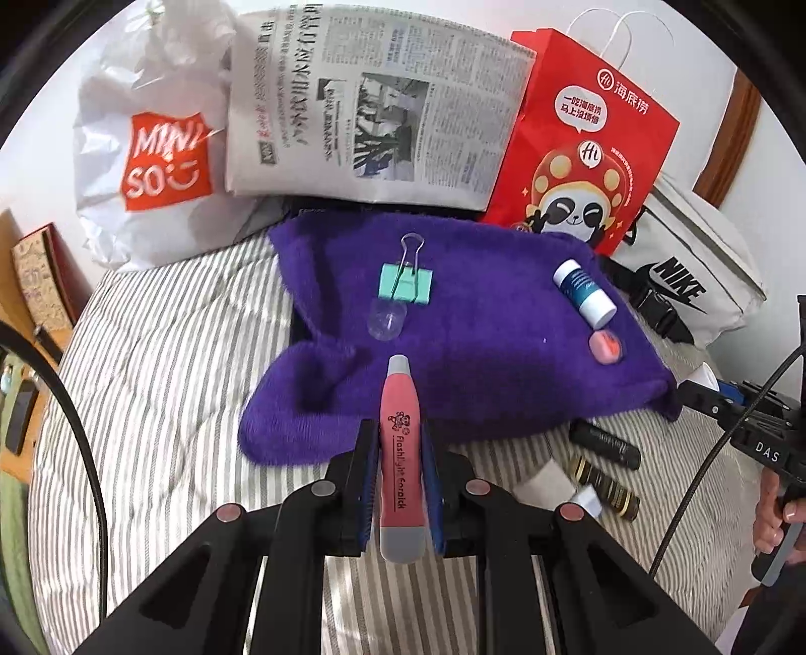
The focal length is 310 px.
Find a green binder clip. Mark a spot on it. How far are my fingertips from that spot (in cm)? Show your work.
Where the fingertips would meet: pixel (396, 429), depth ≈ 13.1 cm
Green binder clip: pixel (404, 282), depth ≈ 24.4 cm
Forward = object depth − fingertip depth = 24.4 − 13.1 = 11.3 cm
Right of the fingertips ≈ 0.6 cm
Down from the fingertips ≈ -8.8 cm
Distance = √(forward² + right² + down²) = √(11.3² + 0.6² + (-8.8)²) = 14.3 cm
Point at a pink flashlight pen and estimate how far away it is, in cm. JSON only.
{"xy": [401, 487], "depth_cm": 10.4}
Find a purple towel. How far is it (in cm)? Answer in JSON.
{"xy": [499, 355], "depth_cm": 23.2}
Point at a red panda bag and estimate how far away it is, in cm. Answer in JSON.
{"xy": [589, 146], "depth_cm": 23.7}
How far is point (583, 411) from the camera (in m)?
0.185
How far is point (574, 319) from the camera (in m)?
0.281
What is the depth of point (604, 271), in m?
0.348
